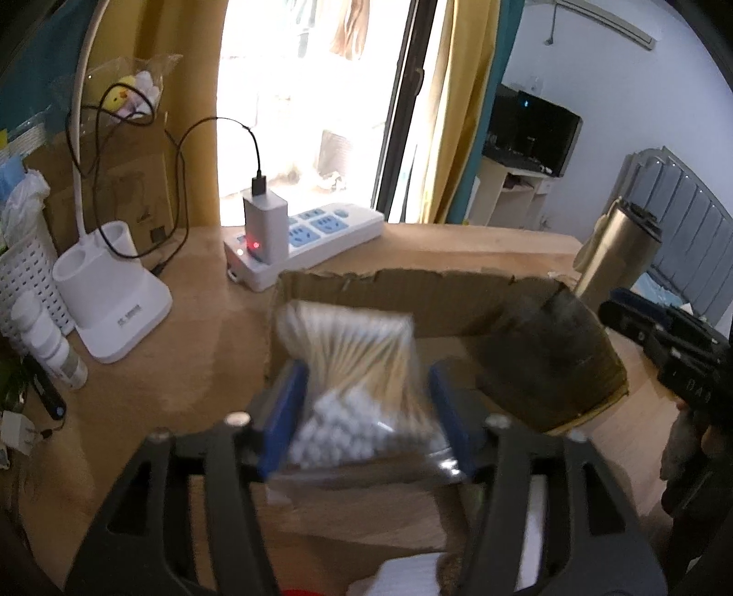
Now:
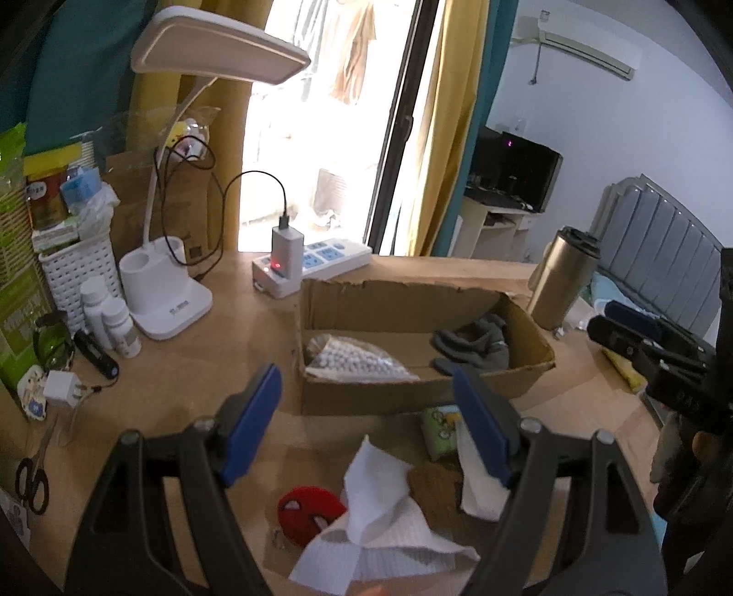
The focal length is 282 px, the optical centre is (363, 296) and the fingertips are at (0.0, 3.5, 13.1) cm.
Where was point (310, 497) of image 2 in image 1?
out of view
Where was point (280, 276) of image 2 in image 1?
[258, 260]
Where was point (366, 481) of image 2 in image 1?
out of view
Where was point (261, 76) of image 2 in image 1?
out of view
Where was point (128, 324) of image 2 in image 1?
[64, 351]
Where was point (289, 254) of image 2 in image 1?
[268, 229]
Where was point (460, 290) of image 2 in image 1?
[513, 281]
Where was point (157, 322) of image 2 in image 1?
[103, 340]
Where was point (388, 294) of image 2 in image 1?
[416, 289]
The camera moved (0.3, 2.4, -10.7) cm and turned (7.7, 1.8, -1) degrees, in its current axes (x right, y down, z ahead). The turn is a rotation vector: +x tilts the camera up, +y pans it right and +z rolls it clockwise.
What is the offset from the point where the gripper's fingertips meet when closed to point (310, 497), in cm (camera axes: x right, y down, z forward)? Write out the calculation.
Match in image 1: out of view, so can't triangulate
Depth: about 15.1 cm
Right of the camera: about -3.6 cm
Down from the camera: about 13.5 cm
From the fingertips = (right, down, depth) - fingertips = (-3.6, 13.5, 15.1) - (0.0, 3.5, 13.1) = (-3.6, 10.0, 2.0) cm
If I closed now, would that point be between the fingertips? no
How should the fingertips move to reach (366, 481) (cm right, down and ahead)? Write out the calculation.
Match in image 1: out of view, so can't triangulate
Depth: about 14.5 cm
Right of the camera: about 0.2 cm
Down from the camera: about 11.3 cm
From the fingertips = (right, down, depth) - fingertips = (0.2, 11.3, 14.5) - (0.0, 3.5, 13.1) = (0.2, 7.8, 1.4) cm
If I closed now, would that point be between the fingertips? no
